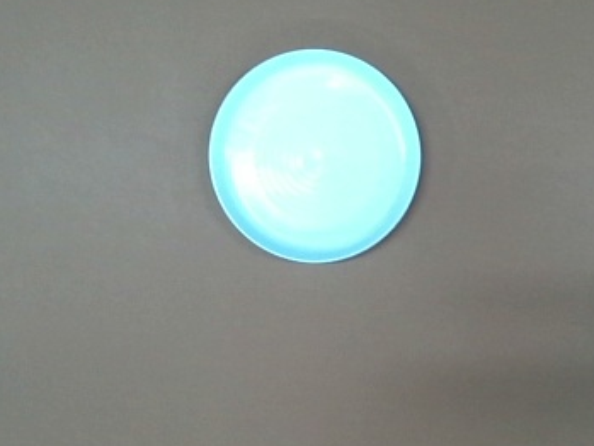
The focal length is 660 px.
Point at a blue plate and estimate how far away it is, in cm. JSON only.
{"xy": [315, 137], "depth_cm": 58.7}
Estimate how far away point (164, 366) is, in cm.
61.2
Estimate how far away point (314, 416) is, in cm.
61.8
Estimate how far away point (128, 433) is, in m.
0.618
